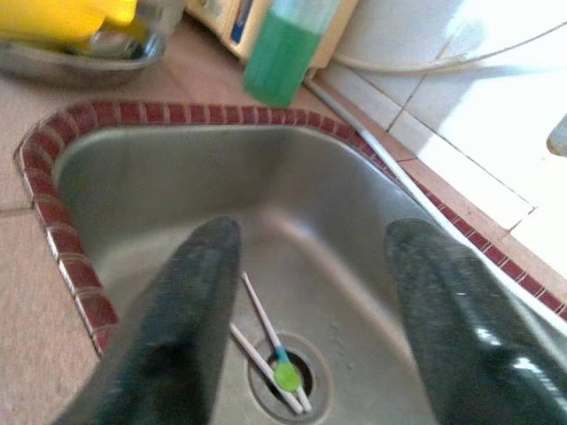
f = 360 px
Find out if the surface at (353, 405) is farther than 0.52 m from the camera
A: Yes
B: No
B
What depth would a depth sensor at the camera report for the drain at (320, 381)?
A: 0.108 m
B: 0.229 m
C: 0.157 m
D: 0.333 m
D
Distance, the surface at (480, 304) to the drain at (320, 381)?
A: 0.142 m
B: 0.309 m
B
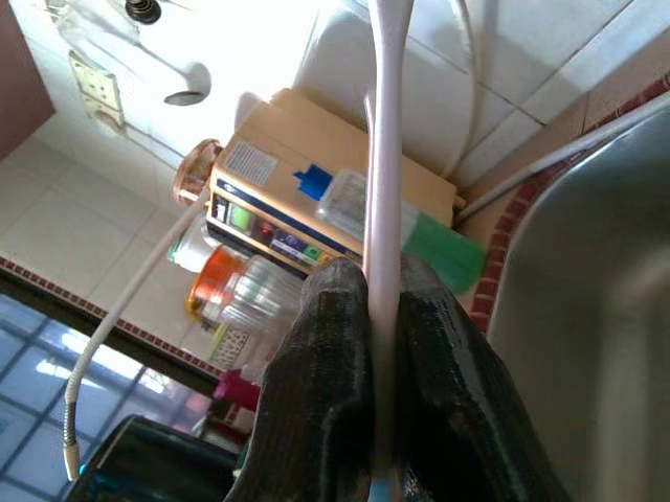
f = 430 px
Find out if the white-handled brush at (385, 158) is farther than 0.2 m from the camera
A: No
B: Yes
A
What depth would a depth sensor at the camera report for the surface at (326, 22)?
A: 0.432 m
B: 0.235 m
A
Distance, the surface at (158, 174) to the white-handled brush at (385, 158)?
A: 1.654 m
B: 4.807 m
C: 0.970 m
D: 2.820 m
C
